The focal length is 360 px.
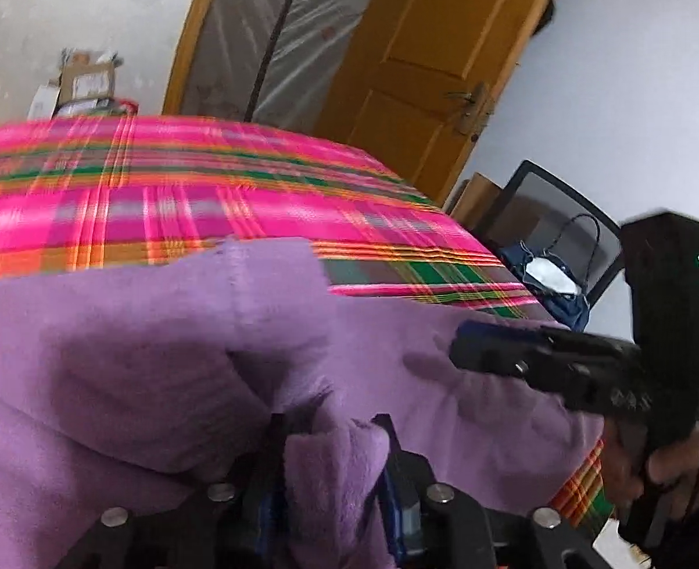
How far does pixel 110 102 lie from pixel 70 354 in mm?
1266

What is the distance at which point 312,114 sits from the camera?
1.78 m

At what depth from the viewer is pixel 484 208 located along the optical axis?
1.20m

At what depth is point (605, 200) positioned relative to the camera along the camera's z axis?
2.848ft

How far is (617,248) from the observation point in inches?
30.49

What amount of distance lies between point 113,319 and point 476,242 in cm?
49.8

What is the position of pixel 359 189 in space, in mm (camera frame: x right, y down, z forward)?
(15, -137, 504)

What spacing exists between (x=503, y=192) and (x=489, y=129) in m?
0.36

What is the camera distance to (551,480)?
0.19 metres

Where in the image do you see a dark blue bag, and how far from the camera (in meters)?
(552, 278), 0.819 meters

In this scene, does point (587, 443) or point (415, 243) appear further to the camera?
point (415, 243)

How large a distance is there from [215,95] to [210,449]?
5.706ft

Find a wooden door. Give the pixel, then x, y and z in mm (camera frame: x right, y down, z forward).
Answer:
(453,39), at (361, -853, 977)

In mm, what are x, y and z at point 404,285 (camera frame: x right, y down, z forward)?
(50, 1, 323)

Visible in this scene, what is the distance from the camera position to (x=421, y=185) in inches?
44.42

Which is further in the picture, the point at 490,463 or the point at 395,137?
the point at 395,137

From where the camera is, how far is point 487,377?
0.24 meters

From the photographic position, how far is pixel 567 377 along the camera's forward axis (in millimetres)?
131

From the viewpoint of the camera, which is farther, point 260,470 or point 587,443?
point 587,443
